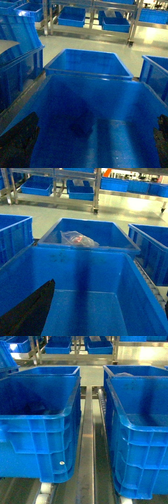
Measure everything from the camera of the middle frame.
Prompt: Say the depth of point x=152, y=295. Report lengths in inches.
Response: 10.0 inches

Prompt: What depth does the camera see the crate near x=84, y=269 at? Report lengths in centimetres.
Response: 46.2 centimetres

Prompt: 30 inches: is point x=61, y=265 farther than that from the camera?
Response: no

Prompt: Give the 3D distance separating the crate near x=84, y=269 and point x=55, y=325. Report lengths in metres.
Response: 0.181 metres

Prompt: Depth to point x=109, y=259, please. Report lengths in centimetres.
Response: 44.5 centimetres

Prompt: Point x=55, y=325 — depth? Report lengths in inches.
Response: 14.7 inches

